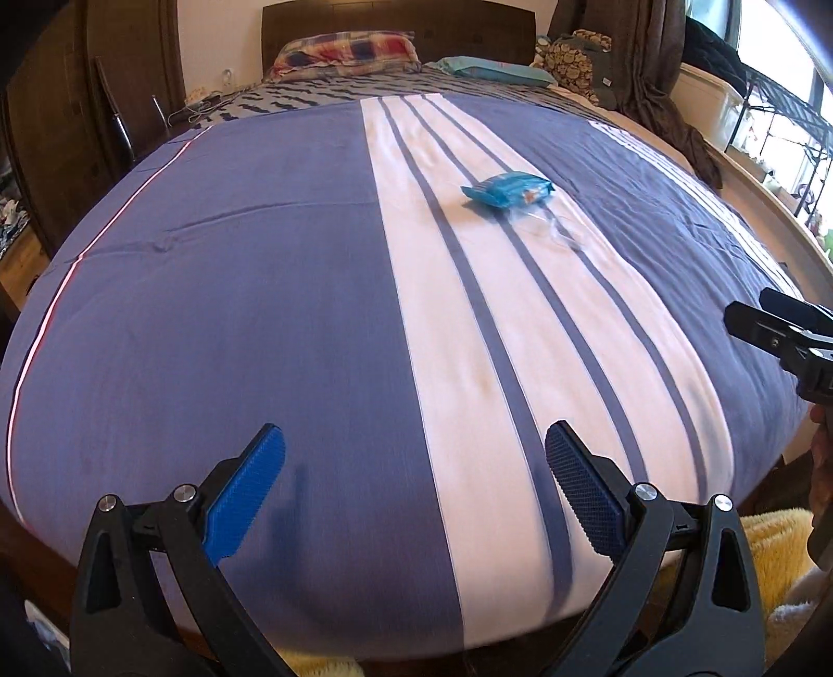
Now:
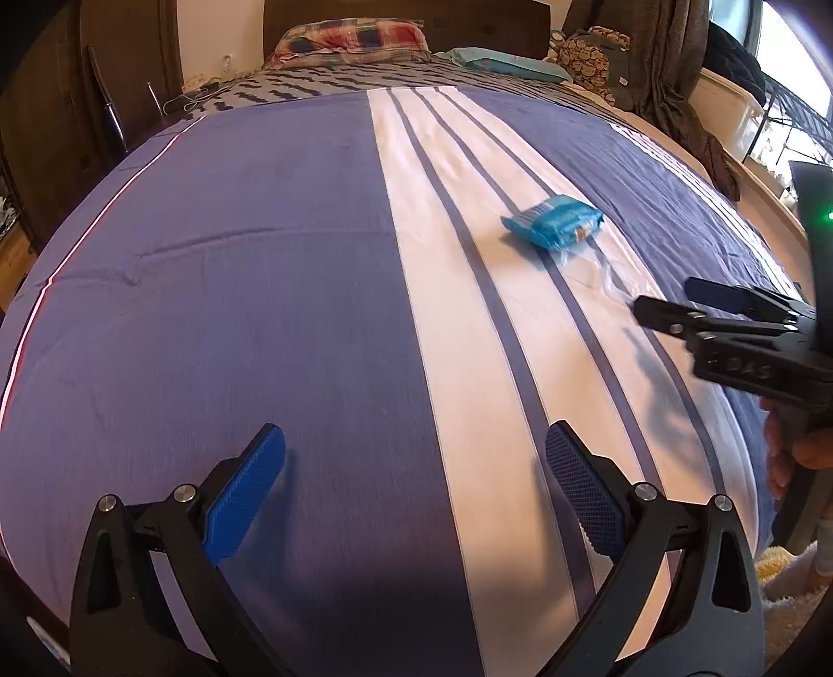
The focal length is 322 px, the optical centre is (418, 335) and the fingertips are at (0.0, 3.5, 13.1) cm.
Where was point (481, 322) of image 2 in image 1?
[447, 268]
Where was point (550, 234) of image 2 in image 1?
[499, 195]
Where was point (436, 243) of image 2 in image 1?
[410, 208]
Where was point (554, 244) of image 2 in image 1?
[503, 203]
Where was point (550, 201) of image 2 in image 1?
[504, 175]
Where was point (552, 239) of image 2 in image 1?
[501, 199]
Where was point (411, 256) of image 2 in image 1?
[390, 218]
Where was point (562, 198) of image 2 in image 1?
[517, 173]
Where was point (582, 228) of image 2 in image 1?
[529, 191]
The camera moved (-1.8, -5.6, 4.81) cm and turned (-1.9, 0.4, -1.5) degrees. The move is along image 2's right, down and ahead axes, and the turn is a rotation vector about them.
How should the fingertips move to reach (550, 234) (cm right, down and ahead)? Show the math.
In image 1: (499, 195)
Lens distortion: too large to triangulate
Depth ≈ 19.2 cm
Right of the camera ≈ 8.7 cm
Down from the camera ≈ -6.7 cm
Offset = (right, down, depth) − fingertips = (8.7, -6.7, 19.2) − (0.0, 3.5, 13.1) = (8.7, -10.2, 6.1) cm
Between the fingers? no
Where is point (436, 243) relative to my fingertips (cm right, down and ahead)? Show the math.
In image 1: (410, 208)
Lens distortion: too large to triangulate
Depth ≈ 20.9 cm
Right of the camera ≈ 1.2 cm
Down from the camera ≈ -6.2 cm
Offset = (right, down, depth) − fingertips = (1.2, -6.2, 20.9) − (0.0, 3.5, 13.1) = (1.2, -9.7, 7.8) cm
Between the fingers? no
